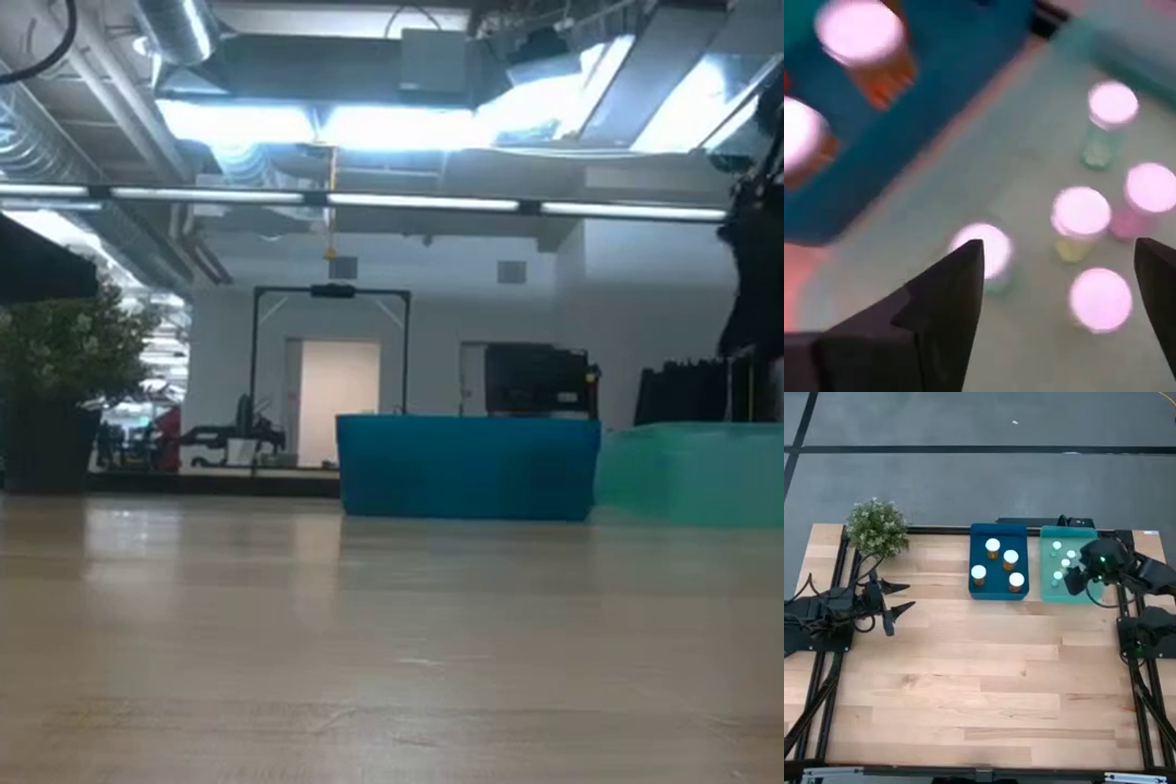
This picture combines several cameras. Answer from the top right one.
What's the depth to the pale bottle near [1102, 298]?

6.1 inches

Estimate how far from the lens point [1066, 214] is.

6.2 inches

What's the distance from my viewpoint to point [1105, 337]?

7.4 inches

